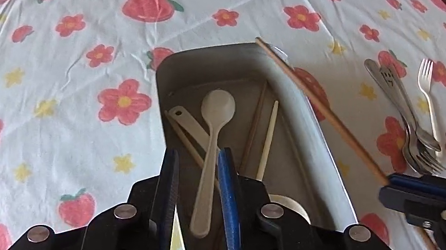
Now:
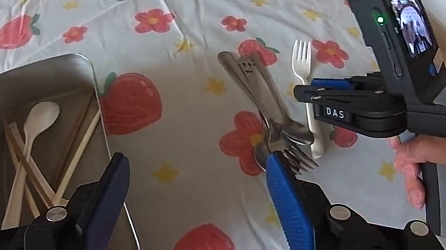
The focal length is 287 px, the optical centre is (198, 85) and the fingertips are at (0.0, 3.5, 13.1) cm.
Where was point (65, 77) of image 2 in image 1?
[239, 65]
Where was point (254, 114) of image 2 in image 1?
[397, 120]
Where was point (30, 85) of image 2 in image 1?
[199, 68]
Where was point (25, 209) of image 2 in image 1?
[217, 207]
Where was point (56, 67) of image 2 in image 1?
[237, 53]
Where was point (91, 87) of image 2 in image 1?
[263, 78]
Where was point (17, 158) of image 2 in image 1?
[195, 148]
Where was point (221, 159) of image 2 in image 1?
[379, 157]
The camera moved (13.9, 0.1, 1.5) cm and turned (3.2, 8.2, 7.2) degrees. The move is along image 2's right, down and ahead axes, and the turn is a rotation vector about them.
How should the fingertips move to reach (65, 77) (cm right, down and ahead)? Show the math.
Same point in image 1: (239, 65)
Lens distortion: too large to triangulate
Depth ≈ 27.0 cm
Right of the camera ≈ -13.6 cm
Down from the camera ≈ -0.8 cm
From the fingertips = (right, down, depth) − fingertips = (-13.6, -0.8, 27.0) − (0.0, 3.5, 13.1) = (-13.6, -4.3, 13.9) cm
Between the fingers? no
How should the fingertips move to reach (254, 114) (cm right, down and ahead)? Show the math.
Same point in image 1: (397, 120)
Lens distortion: too large to triangulate
Depth ≈ 29.0 cm
Right of the camera = (x − centre x) × depth ÷ focal length = (254 − 198) × 29.0 ÷ 287 = 5.7 cm
Down from the camera = (y − centre y) × depth ÷ focal length = (114 − 85) × 29.0 ÷ 287 = 2.9 cm
From the fingertips = (right, down, depth) − fingertips = (5.7, 2.9, 29.0) − (0.0, 3.5, 13.1) = (5.7, -0.6, 15.9) cm
Between the fingers? no
